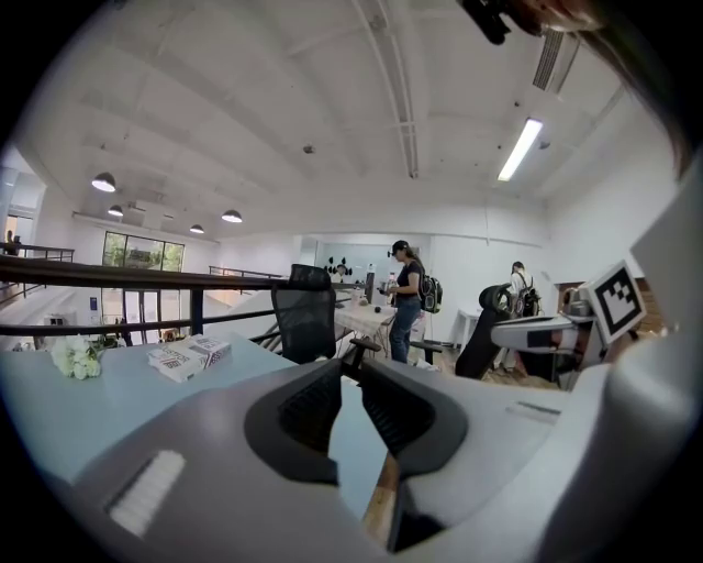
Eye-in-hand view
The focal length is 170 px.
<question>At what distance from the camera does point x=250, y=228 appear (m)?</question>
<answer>4.737 meters</answer>
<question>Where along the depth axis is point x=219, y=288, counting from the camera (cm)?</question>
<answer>70.7 centimeters</answer>
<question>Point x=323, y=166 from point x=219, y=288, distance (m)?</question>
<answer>3.891 meters</answer>
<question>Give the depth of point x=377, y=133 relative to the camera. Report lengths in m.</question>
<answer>2.293 meters</answer>
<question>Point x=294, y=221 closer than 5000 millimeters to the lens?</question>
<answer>yep</answer>
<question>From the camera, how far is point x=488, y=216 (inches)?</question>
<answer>107.6 inches</answer>
